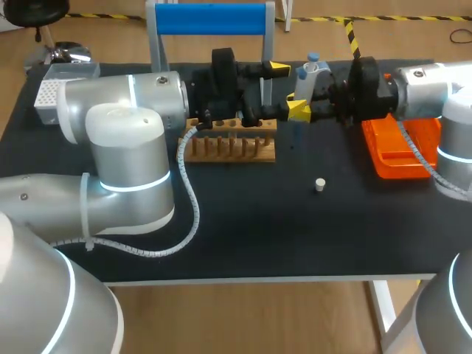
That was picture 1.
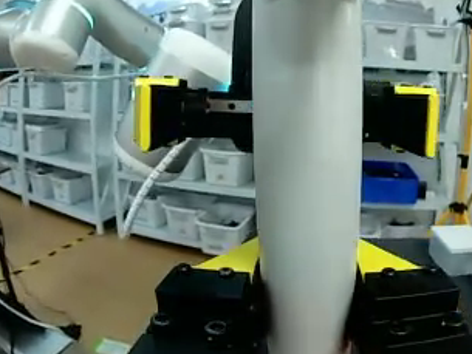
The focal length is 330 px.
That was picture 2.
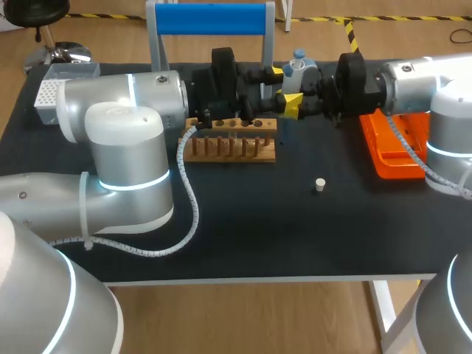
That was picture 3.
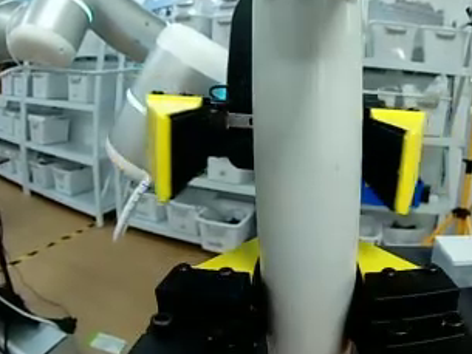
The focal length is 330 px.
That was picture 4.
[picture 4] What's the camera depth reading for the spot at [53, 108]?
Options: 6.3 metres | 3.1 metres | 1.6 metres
3.1 metres
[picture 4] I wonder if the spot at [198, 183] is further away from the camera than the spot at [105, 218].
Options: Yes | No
No
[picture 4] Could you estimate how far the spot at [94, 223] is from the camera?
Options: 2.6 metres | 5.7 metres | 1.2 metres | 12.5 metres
2.6 metres
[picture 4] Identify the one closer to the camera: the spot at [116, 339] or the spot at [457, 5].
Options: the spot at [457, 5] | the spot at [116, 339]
the spot at [116, 339]
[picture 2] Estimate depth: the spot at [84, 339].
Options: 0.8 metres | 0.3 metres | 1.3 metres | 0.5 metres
1.3 metres
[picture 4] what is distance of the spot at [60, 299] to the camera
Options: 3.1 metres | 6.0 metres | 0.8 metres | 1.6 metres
1.6 metres
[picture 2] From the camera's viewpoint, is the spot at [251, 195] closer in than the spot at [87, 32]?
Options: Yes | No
No
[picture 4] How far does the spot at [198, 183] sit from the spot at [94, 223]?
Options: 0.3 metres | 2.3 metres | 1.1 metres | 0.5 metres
1.1 metres
